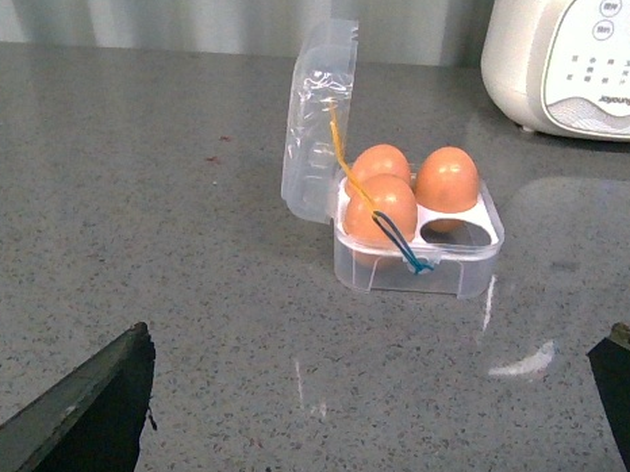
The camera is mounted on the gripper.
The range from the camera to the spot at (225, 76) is 27.2 inches.
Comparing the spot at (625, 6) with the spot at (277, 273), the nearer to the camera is the spot at (277, 273).
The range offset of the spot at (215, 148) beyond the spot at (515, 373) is 8.7 inches.
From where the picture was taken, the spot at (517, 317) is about 12.3 inches away.
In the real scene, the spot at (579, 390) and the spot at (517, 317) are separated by 2.2 inches, point to point.
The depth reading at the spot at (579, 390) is 10.5 inches.
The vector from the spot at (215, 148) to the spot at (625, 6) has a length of 14.6 inches.
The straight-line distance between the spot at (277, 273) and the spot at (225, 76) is 16.9 inches.
